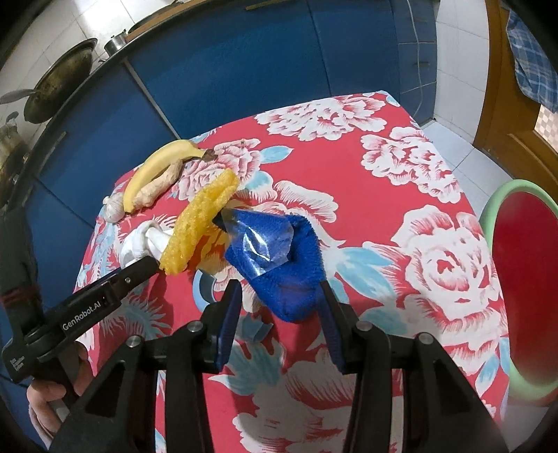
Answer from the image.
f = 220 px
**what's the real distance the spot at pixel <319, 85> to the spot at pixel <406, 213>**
approx 0.574 metres

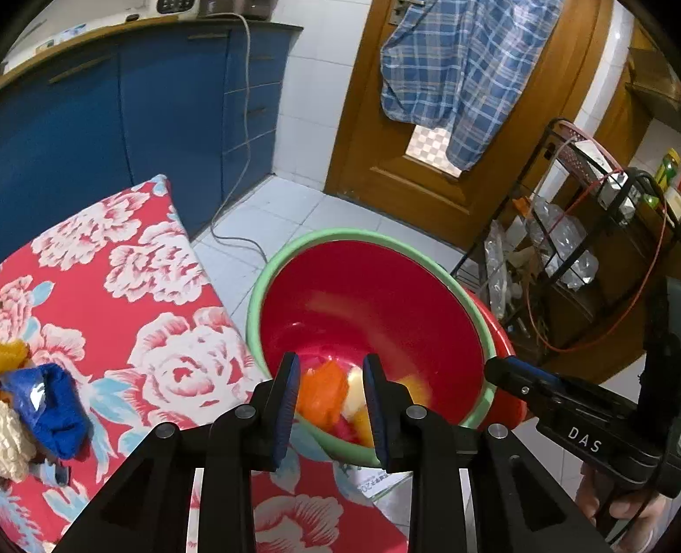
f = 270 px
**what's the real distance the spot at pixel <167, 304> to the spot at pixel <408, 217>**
approx 1.195 metres

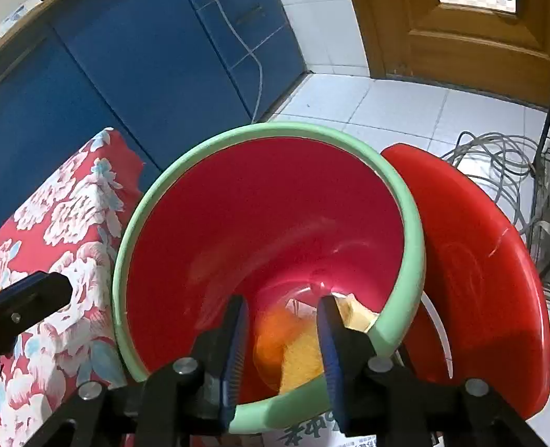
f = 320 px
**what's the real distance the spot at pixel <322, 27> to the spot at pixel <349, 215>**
approx 1.058 metres

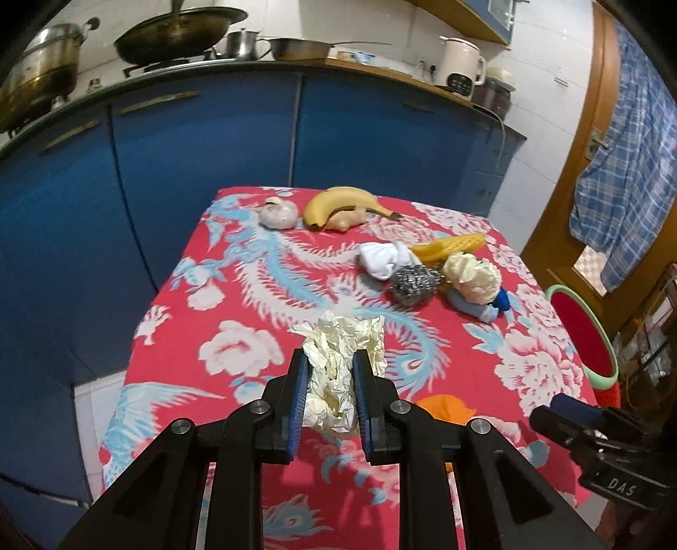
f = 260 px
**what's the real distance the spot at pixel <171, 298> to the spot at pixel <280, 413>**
approx 0.230 metres

